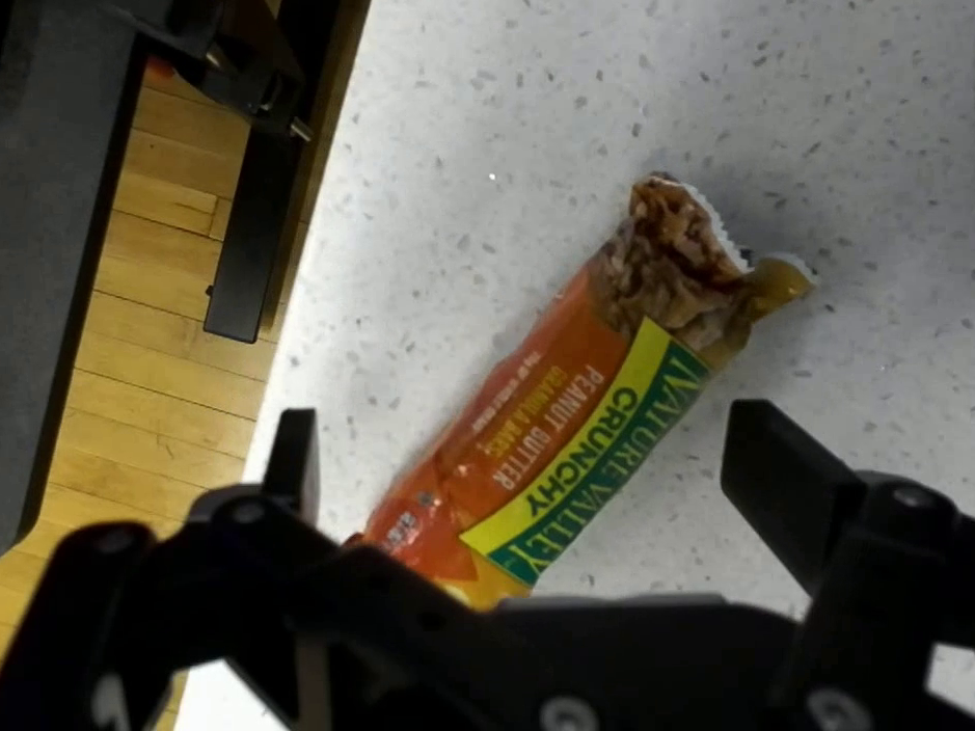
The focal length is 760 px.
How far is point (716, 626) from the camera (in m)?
0.089
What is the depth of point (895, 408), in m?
0.195
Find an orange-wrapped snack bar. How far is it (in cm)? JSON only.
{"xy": [643, 327], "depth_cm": 16.8}
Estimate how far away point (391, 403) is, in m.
0.200
